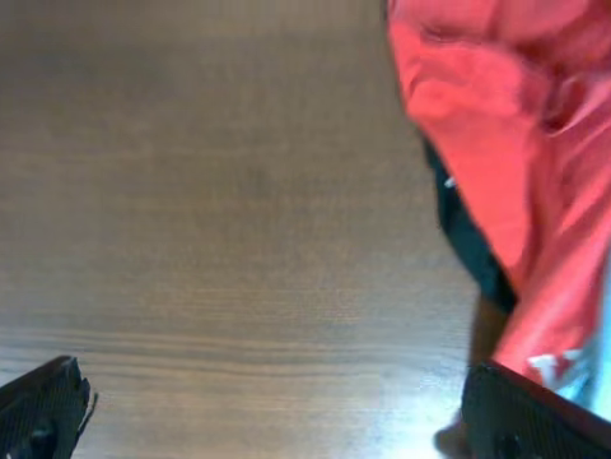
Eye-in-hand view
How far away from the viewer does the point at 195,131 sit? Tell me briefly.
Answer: The point at 195,131 sits about 32.9 cm away.
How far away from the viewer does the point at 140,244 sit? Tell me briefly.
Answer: The point at 140,244 sits about 32.9 cm away.
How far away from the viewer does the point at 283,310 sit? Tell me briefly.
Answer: The point at 283,310 sits about 32.9 cm away.
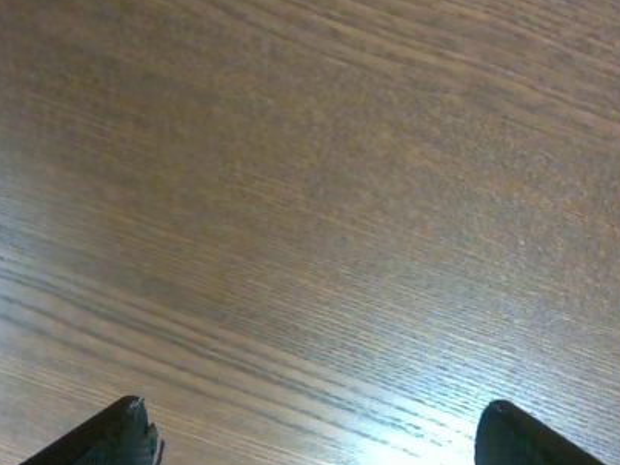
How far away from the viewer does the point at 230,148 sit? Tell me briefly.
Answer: The point at 230,148 sits about 22.3 cm away.
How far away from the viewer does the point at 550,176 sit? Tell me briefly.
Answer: The point at 550,176 sits about 22.0 cm away.
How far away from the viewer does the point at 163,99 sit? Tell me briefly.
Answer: The point at 163,99 sits about 22.0 cm away.
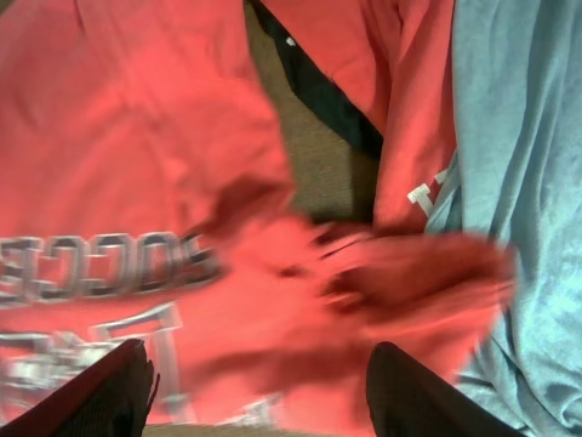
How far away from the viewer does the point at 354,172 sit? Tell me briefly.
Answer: The point at 354,172 sits about 30.2 cm away.
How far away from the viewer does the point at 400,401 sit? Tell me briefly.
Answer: The point at 400,401 sits about 7.8 cm away.
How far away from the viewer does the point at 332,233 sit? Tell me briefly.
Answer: The point at 332,233 sits about 29.0 cm away.
